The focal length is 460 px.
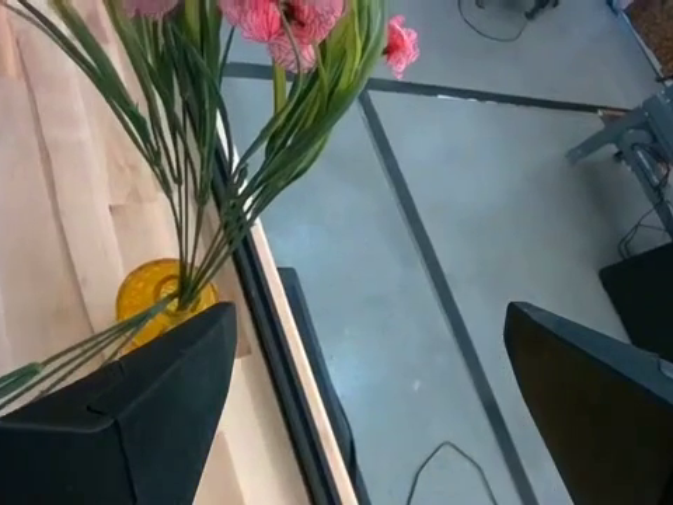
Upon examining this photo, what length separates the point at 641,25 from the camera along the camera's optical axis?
3.893m

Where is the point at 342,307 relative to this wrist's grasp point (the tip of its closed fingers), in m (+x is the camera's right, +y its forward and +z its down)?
(0.009, 1.390, 0.163)

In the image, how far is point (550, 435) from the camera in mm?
89

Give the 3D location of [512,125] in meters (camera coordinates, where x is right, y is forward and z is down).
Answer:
(0.952, 2.445, -0.687)

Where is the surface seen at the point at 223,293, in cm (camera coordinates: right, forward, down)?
(-10.4, 42.4, 3.8)

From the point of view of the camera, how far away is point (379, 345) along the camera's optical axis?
1.508m

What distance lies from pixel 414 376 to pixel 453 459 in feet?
0.940

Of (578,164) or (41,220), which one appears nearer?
(41,220)

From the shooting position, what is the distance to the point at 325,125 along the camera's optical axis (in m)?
0.192

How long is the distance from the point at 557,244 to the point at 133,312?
2244 millimetres

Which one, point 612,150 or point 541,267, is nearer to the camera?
point 541,267

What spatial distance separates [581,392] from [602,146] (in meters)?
2.934

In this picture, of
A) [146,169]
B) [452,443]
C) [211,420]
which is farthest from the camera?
[452,443]

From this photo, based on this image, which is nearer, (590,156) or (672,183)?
(672,183)

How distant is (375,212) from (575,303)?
1088 millimetres

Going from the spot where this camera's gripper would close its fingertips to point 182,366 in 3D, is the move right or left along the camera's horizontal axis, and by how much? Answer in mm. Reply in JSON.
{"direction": "left", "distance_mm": 37}

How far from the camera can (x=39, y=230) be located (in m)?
0.370

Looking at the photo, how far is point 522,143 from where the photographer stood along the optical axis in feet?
7.909

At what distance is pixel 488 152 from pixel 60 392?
7.773 feet

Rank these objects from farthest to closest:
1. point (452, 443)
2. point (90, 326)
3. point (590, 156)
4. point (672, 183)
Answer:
1. point (590, 156)
2. point (672, 183)
3. point (452, 443)
4. point (90, 326)

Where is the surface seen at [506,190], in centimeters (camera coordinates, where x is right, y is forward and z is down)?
(82.0, 218.2, -30.1)

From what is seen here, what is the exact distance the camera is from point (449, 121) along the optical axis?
2.191 meters

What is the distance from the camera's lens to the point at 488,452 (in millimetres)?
1543

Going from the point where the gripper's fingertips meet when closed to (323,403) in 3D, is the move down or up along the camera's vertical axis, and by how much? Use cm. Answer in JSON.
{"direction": "down", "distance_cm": 12.6}

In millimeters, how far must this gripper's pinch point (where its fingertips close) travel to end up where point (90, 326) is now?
329

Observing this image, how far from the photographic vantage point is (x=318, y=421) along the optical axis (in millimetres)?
406

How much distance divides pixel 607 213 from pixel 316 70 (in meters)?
2.817
